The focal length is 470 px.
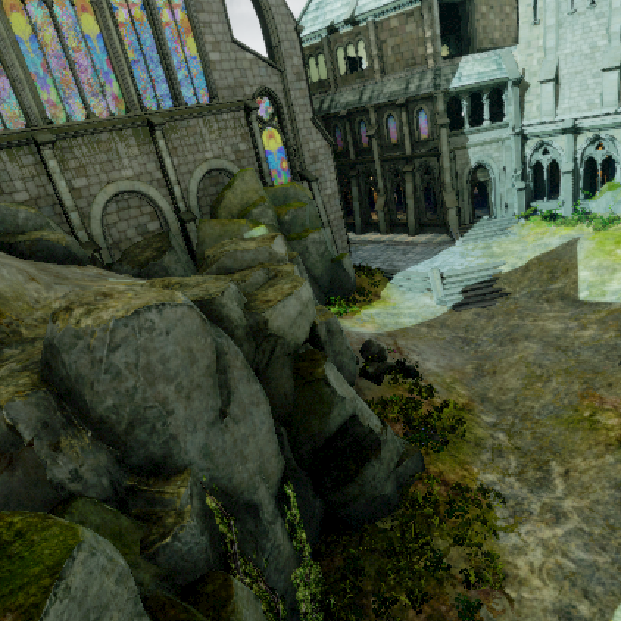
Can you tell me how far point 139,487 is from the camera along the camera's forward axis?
7.80 metres

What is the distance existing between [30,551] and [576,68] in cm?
3281

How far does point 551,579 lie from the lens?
10.2 metres

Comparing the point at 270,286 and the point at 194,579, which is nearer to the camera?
the point at 194,579

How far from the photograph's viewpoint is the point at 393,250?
3251 cm

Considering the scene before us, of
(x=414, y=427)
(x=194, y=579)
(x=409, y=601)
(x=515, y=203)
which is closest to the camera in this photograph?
(x=194, y=579)

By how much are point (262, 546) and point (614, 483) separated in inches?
382

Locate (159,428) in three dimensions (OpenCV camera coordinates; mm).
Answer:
(-2476, 1981, 7985)

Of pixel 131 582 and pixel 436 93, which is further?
pixel 436 93

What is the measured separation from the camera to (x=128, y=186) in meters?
22.2

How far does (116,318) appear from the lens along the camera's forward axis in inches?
299

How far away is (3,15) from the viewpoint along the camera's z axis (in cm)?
1888

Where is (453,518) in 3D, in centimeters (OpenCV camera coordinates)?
(385, 553, 1207)

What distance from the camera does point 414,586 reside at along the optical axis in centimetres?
1072

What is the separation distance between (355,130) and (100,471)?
1271 inches

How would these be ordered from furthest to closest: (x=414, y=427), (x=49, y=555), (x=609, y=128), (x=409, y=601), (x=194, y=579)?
(x=609, y=128) → (x=414, y=427) → (x=409, y=601) → (x=194, y=579) → (x=49, y=555)

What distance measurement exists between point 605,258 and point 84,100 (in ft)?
81.9

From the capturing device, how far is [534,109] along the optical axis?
2894cm

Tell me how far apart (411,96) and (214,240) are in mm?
17262

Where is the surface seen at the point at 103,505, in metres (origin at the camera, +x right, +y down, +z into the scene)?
(-3.12, 2.98, 7.33)

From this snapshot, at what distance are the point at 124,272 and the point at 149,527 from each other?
48.2 feet

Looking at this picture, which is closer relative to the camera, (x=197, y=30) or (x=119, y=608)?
(x=119, y=608)

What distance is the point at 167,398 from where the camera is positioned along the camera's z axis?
799 centimetres
